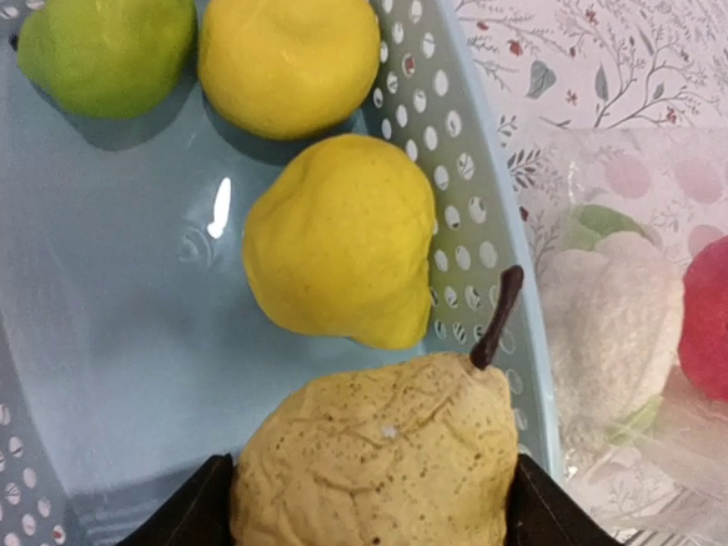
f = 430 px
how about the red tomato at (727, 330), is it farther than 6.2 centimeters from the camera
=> Yes.
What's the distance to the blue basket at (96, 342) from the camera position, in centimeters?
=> Around 16.1 centimeters.
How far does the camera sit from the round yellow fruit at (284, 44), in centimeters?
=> Around 12.9 centimeters.
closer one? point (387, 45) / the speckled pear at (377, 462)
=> The speckled pear at (377, 462).
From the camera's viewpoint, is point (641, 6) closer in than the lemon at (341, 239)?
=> No.
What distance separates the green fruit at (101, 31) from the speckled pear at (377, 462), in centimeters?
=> Around 15.1 centimeters.
